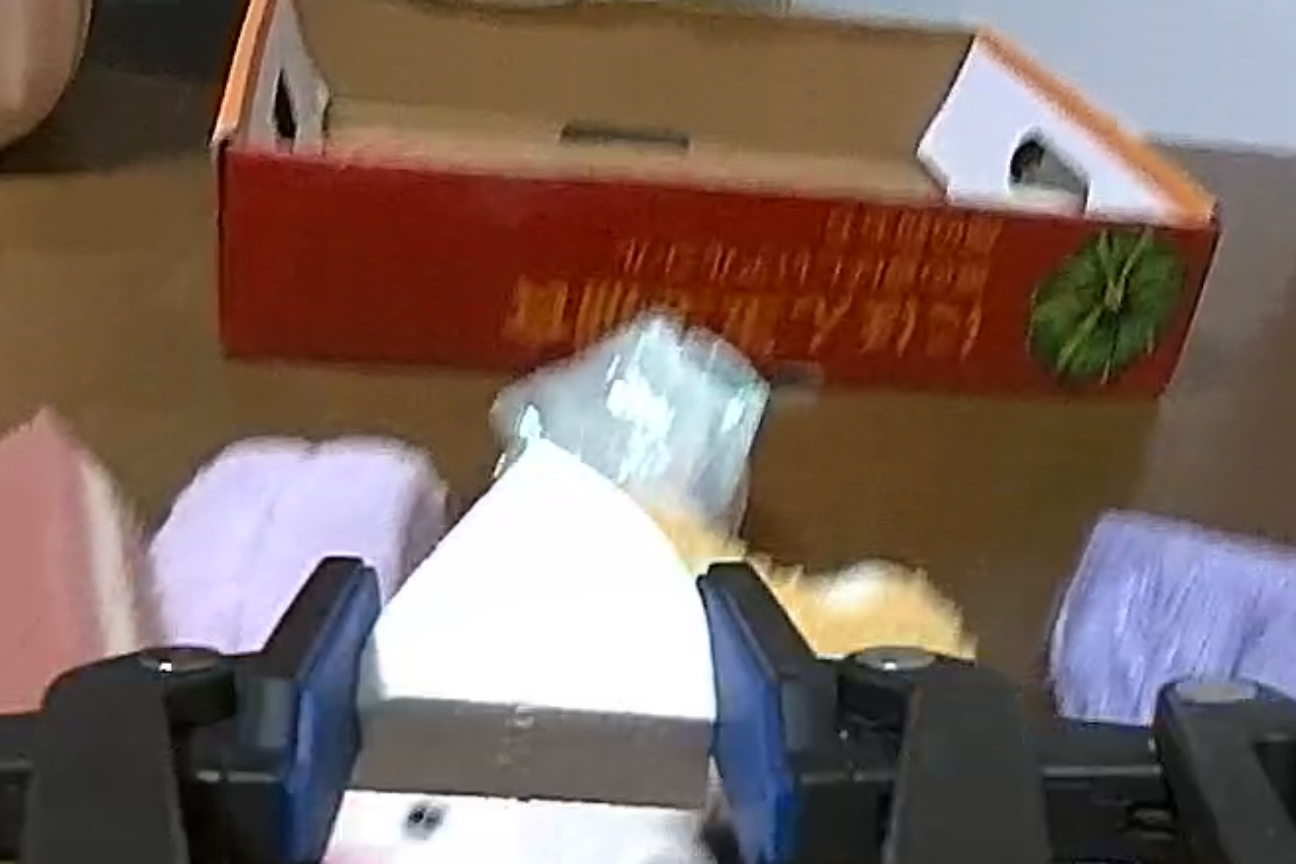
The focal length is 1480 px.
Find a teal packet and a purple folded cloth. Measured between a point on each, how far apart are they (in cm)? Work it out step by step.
Teal packet: at (650, 410), depth ≈ 33.9 cm
Purple folded cloth: at (1241, 618), depth ≈ 29.4 cm
Offset across the image ≈ 13.8 cm
Depth offset = 33.9 - 29.4 = 4.5 cm
Total distance = sqrt(offset across the image^2 + depth offset^2) = sqrt(13.8^2 + 4.5^2) = 14.5 cm
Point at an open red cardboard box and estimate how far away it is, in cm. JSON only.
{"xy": [706, 262], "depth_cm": 44.0}
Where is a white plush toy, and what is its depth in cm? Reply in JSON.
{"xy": [534, 611], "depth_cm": 14.0}
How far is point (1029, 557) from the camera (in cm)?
38.9
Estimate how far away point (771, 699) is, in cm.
11.1
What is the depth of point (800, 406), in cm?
45.5
